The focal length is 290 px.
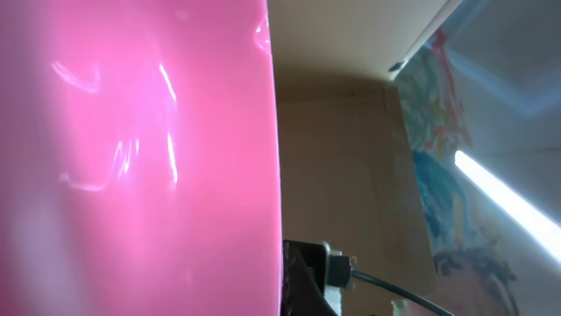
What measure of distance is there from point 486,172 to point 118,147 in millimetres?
2513

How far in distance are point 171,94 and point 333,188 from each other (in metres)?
0.821

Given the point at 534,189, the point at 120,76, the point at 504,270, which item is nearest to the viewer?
the point at 120,76

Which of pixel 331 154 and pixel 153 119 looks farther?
pixel 331 154

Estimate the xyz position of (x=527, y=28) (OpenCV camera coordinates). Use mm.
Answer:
(1737, -918, 1988)

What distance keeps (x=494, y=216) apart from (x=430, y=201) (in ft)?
1.540

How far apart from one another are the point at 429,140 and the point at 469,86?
52.7cm

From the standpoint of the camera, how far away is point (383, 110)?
0.930 m

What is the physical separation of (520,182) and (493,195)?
19.7 centimetres

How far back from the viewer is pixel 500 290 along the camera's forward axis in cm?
205.2

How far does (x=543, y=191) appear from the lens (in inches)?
73.43

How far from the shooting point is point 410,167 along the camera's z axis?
2.885ft

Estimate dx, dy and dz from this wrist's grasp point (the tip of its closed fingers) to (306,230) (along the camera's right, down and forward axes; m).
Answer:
(0.074, 0.175, 0.738)

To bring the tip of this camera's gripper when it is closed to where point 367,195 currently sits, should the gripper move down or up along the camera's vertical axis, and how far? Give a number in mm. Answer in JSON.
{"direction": "down", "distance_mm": 76}

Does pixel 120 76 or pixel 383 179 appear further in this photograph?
pixel 383 179

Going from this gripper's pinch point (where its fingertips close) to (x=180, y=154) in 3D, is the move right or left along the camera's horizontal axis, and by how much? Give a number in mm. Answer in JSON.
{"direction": "left", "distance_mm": 23}

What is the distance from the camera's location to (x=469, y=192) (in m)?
2.259

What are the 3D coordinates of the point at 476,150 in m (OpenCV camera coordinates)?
(1.526, -0.064, 2.205)

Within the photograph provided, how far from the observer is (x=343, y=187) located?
33.81 inches

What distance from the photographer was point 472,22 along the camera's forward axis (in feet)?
7.514

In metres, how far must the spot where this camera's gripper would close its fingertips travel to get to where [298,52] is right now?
0.690

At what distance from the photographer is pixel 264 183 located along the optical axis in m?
0.073

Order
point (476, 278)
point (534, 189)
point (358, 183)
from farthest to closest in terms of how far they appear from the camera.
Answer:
point (476, 278)
point (534, 189)
point (358, 183)

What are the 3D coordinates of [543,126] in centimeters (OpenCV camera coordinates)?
(174.6, -21.3, 187.7)

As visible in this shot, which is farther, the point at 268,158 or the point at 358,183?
the point at 358,183

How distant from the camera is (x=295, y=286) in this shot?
0.066m

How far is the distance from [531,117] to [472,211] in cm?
79.1
